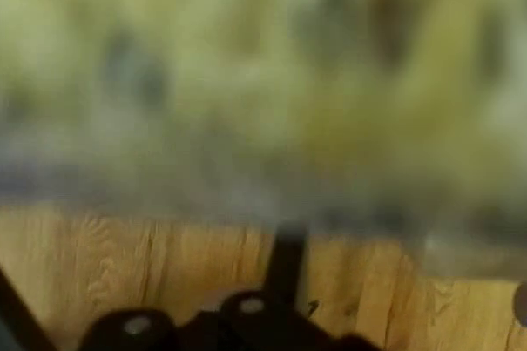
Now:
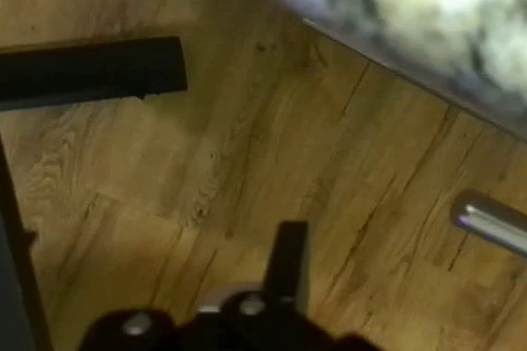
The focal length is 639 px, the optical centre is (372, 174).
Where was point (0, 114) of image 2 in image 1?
hidden
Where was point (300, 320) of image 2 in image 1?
on the gripper
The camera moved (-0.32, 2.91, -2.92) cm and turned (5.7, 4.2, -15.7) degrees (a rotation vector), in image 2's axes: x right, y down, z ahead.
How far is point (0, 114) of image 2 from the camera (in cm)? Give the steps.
Same point in image 1: hidden, so can't triangulate
Depth by eye ≈ 85.4 cm
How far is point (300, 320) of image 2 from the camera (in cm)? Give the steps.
Same point in image 1: it moves with the camera, so can't triangulate
Depth by eye ≈ 11.1 cm
